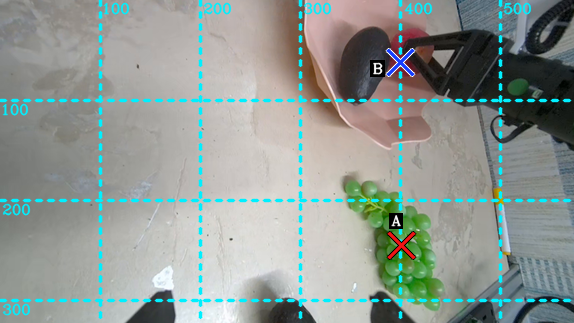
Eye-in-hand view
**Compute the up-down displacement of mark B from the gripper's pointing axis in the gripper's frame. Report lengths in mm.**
up 50

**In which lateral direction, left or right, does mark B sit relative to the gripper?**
right

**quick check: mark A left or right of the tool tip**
right

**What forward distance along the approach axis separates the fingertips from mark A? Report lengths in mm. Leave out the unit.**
167

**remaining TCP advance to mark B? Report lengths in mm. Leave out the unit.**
289

